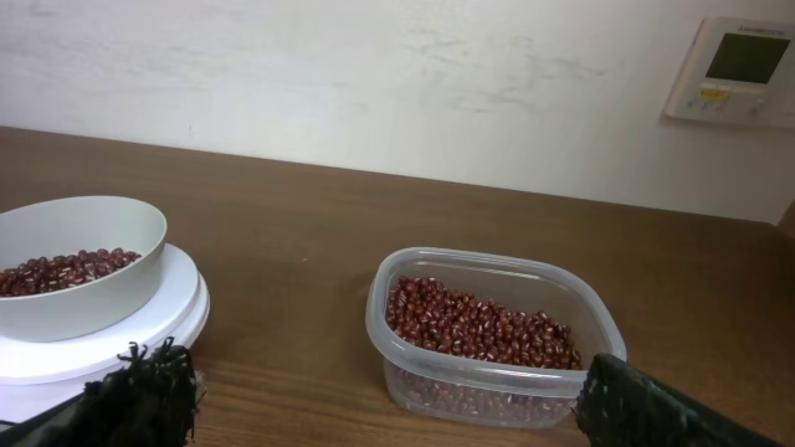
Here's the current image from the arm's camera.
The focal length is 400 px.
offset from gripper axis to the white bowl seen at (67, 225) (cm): left: 25, then down: 6
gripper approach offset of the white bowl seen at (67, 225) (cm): 20
